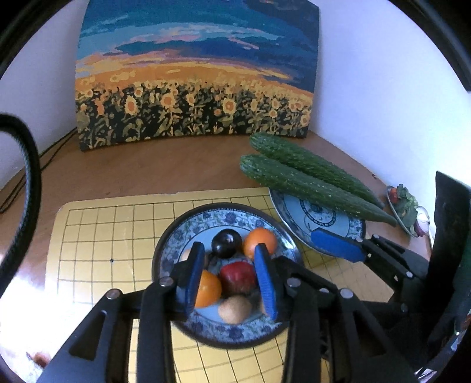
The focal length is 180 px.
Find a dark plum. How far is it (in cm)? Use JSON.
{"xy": [225, 243], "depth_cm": 15.1}
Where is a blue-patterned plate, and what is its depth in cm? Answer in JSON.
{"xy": [176, 239], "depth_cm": 16.5}
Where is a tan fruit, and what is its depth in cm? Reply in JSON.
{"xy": [234, 309], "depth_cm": 11.7}
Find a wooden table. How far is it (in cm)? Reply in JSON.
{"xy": [162, 171], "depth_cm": 23.5}
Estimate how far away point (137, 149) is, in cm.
25.4
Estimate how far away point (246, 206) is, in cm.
19.8
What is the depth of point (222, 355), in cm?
11.1
